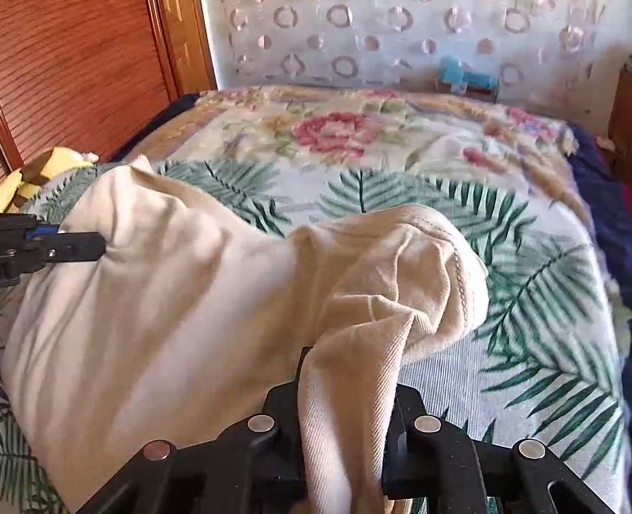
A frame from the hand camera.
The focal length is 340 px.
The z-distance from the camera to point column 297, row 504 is 6.6 centimeters.
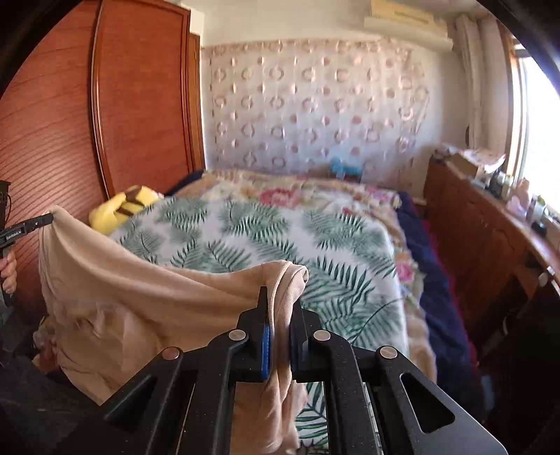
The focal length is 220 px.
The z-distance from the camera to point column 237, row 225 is 48.5 centimeters.
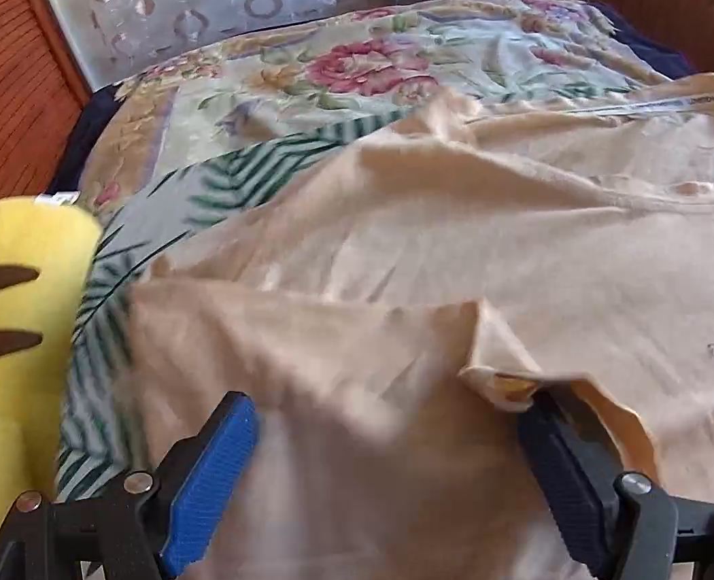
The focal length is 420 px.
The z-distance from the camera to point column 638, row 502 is 5.9 centimeters.
